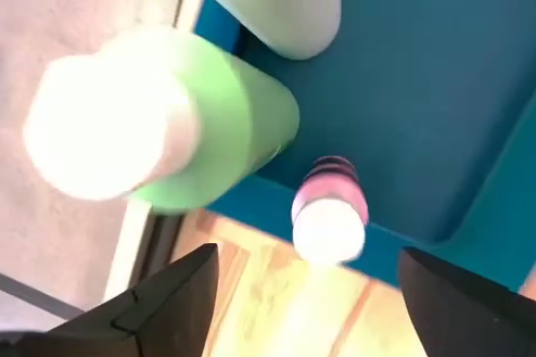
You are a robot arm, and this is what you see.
If the robot picked up the small pink white-capped bottle @ x=329, y=207, would it need to carry it left or right to reach the green bottle @ x=160, y=118?
Answer: left
Seen from the camera, does the small pink white-capped bottle @ x=329, y=207 have to move closer or farther to get over to the green bottle @ x=160, y=118?
Answer: closer
Image-space vertical direction of the small pink white-capped bottle @ x=329, y=207 relative to the green bottle @ x=160, y=118: up or down?
Answer: down
